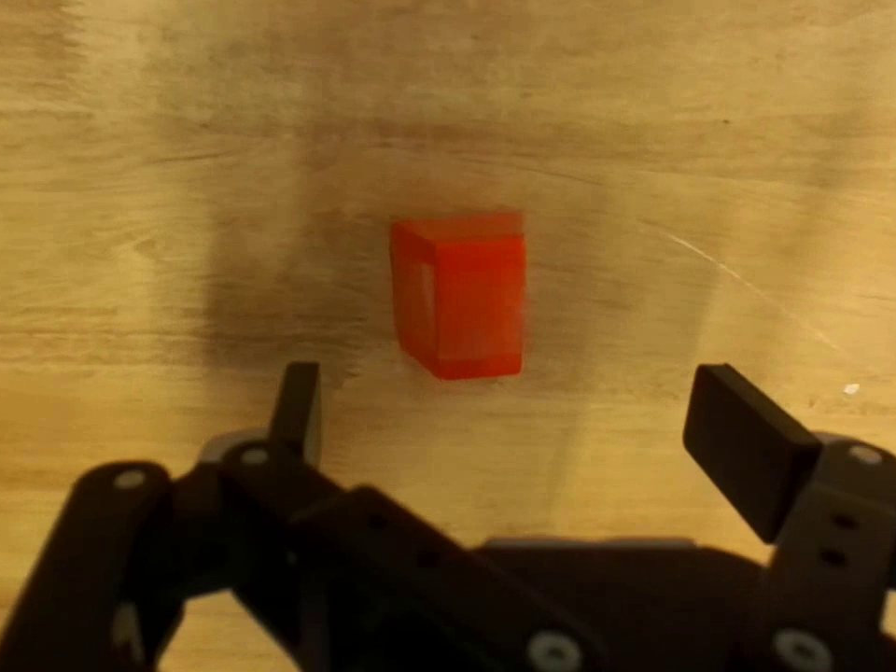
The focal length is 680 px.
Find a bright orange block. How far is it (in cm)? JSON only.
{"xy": [458, 258], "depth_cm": 17.7}
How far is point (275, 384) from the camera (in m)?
0.218
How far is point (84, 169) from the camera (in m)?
0.194
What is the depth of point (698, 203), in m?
0.211
